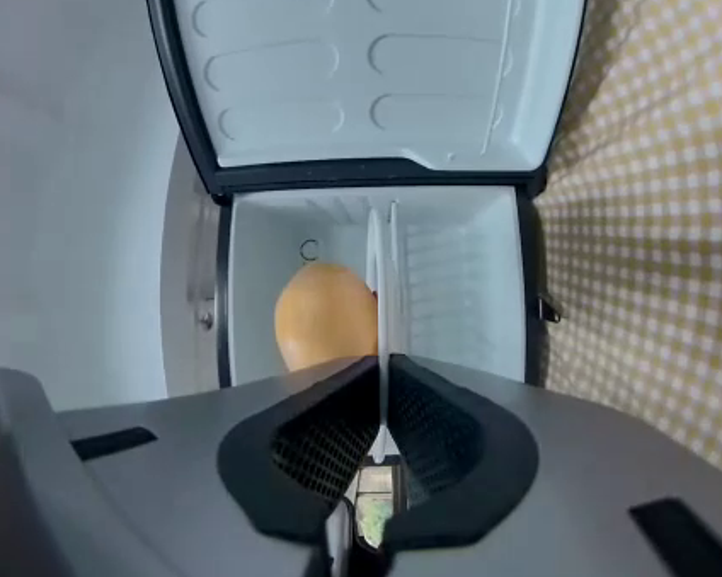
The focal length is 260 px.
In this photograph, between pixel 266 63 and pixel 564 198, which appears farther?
pixel 564 198

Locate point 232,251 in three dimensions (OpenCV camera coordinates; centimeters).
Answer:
(-19.0, -4.9, 36.2)

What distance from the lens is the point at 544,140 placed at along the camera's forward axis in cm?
20.1

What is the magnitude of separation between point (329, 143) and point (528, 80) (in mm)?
239

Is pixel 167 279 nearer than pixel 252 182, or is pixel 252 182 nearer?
pixel 252 182

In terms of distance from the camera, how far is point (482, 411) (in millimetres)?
68

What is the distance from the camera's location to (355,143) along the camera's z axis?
26.5cm

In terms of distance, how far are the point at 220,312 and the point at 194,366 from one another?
1637mm

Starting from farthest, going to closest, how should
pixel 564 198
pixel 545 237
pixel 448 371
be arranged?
pixel 545 237
pixel 564 198
pixel 448 371

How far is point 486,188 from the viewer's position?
320 mm

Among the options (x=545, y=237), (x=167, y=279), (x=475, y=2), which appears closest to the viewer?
(x=475, y=2)

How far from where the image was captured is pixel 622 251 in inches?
7.53

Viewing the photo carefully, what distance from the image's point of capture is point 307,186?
1.035 feet

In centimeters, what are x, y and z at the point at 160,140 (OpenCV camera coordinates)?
(-126.2, -82.4, 121.4)

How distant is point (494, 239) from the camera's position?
1.307 feet

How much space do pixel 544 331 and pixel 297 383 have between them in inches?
15.37

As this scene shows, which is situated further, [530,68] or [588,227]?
[588,227]

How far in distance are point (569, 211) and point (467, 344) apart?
357mm

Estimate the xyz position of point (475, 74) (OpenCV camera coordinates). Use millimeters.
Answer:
(116, -216, 188)

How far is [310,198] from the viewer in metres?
0.351

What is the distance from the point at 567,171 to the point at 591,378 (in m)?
0.270

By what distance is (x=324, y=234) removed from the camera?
21.81 inches

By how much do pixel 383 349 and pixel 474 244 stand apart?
0.456m
